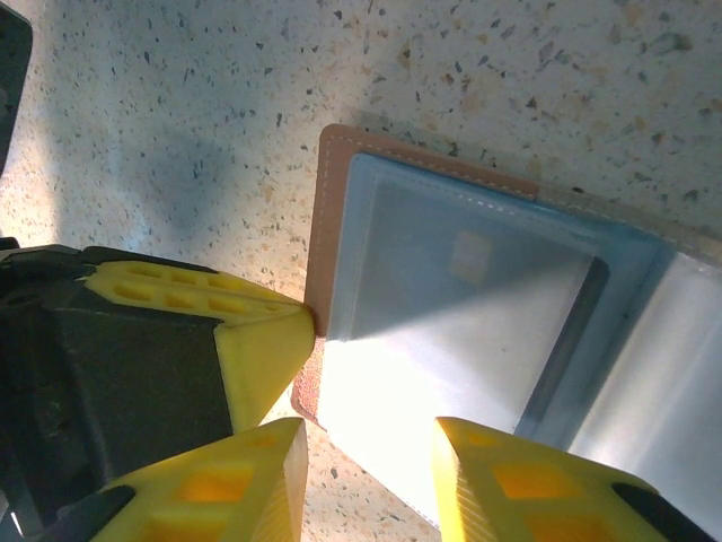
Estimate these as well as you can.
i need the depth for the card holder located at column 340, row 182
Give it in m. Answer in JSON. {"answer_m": 0.128}
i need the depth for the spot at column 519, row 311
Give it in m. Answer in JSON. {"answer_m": 0.096}
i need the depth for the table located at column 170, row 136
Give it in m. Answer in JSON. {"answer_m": 0.172}
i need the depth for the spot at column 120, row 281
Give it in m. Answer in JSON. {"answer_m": 0.115}
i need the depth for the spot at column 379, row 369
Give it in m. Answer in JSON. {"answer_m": 0.126}
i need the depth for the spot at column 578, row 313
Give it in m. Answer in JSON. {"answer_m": 0.089}
